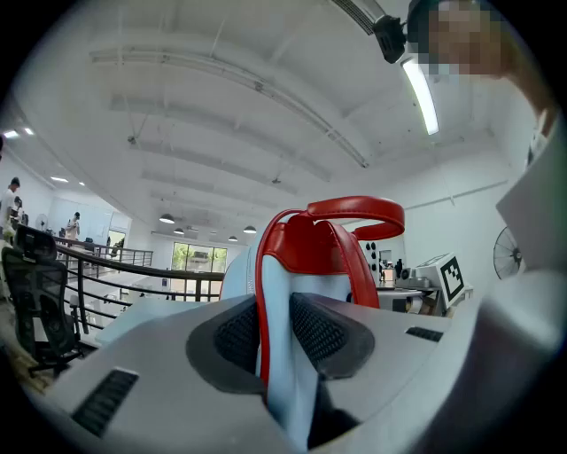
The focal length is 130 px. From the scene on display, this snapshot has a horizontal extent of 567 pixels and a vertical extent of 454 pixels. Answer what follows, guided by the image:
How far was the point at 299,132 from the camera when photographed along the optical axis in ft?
8.38

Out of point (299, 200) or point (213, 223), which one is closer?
point (299, 200)

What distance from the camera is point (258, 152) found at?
3.30 metres

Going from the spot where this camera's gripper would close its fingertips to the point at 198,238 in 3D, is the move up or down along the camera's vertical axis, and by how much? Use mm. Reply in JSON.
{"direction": "down", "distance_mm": 632}

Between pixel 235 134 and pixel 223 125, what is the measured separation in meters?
0.32

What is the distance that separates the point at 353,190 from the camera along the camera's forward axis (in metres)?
3.82

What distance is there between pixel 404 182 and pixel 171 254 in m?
11.44

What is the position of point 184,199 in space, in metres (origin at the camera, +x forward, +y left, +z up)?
(5.461, 4.627, 1.359)

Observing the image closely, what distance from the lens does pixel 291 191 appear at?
522.7 cm

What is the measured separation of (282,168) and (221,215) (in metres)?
4.88

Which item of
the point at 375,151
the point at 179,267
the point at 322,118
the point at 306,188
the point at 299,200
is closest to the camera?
the point at 322,118

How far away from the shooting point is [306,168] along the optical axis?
3.58 m

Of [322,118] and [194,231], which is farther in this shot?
[194,231]

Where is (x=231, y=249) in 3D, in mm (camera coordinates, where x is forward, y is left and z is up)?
(8099, 3206, -1385)

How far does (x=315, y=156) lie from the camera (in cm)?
323.8

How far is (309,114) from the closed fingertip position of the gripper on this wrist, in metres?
2.79

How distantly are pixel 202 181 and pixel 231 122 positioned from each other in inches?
118.60

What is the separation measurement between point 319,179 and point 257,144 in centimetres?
236.9

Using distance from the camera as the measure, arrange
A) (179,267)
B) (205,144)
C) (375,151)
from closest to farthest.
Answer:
(375,151) → (205,144) → (179,267)

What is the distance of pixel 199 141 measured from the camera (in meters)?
2.76

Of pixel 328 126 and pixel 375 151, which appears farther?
pixel 375 151

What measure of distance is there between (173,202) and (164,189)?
108.1cm

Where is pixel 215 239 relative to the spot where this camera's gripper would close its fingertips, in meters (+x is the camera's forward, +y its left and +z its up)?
(7.683, 4.146, -0.701)

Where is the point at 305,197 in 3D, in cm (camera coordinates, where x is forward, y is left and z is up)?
(542.1, -93.9, 126.1)

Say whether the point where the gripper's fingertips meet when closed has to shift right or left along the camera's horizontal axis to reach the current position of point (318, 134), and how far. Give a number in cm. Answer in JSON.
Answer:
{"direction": "right", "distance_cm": 78.1}

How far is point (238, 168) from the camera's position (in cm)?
401.4

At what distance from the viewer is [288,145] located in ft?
9.79
